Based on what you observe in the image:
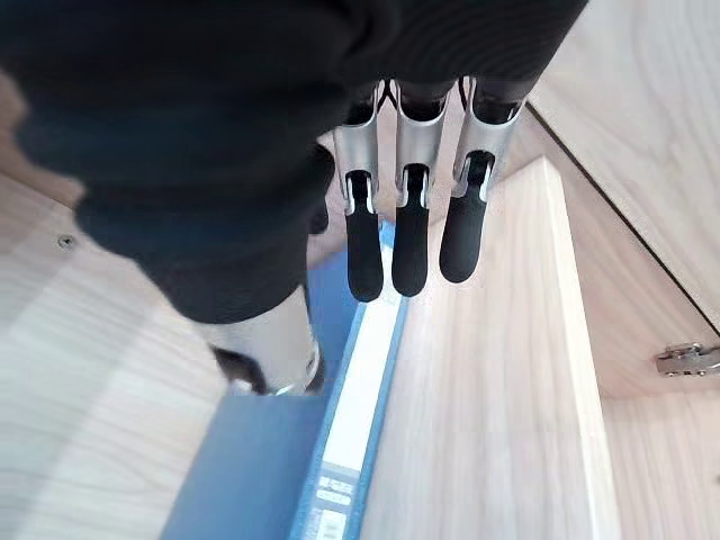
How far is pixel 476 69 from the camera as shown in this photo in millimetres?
65

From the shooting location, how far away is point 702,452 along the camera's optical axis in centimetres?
42.8

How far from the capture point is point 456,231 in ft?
0.43

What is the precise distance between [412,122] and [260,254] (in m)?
0.08

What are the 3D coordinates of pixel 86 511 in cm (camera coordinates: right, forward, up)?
(-22.1, 30.4, -19.3)

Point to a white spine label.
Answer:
[339,451]

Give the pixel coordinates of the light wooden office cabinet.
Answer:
(494, 371)

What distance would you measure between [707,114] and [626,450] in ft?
1.55

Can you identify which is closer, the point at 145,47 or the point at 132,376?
the point at 145,47

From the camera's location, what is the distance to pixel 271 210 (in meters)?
0.06

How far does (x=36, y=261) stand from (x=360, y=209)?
36.8 cm

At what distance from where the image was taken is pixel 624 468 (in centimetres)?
48.6

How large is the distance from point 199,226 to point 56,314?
0.38 m

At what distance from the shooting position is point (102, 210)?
2.29 inches

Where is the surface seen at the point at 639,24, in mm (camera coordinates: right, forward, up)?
(159, 187, 141)

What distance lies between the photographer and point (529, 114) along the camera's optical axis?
23.6 cm

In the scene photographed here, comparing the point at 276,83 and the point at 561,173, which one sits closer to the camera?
the point at 276,83

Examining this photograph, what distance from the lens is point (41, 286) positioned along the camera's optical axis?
13.36 inches

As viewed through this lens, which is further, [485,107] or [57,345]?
[57,345]
